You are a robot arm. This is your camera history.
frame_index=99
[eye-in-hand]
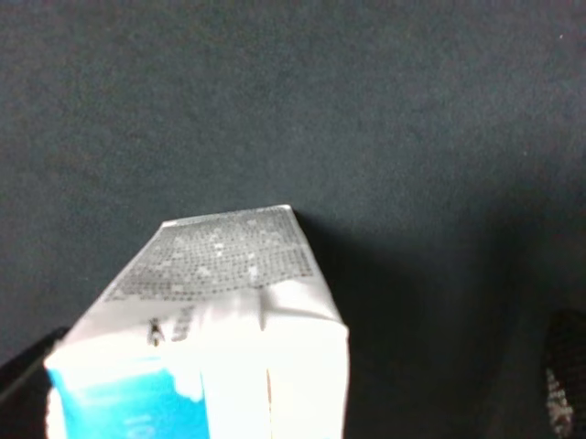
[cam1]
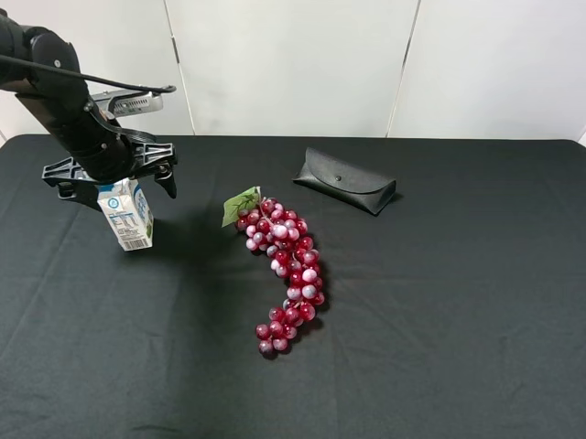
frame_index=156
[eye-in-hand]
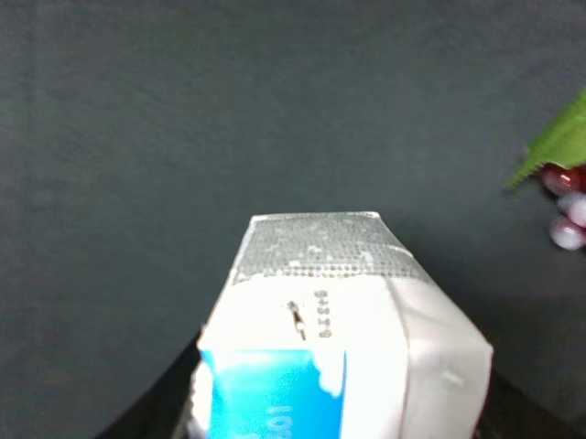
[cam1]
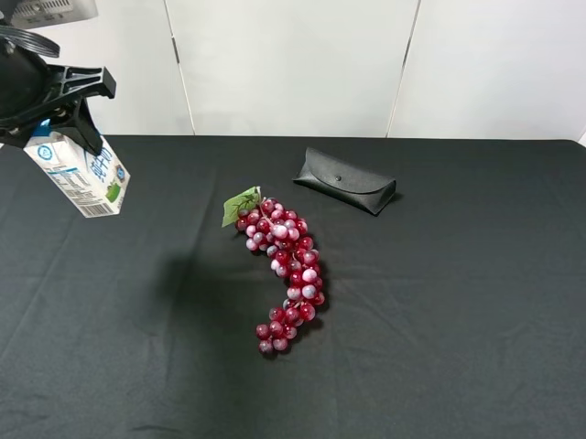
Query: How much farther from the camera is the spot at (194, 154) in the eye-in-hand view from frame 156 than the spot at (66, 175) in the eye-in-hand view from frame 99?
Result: 5.5 inches
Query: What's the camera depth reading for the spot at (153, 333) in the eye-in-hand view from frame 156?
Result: roughly 12.5 inches
